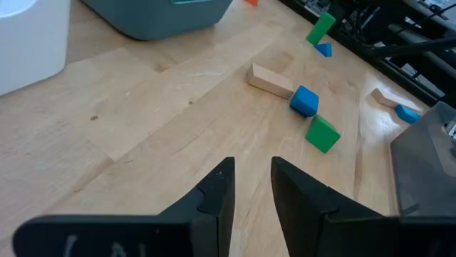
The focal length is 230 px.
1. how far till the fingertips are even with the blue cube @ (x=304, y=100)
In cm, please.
18.2cm
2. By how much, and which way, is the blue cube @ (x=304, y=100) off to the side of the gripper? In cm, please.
8.1cm right
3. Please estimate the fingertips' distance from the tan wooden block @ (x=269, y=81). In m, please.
0.199m
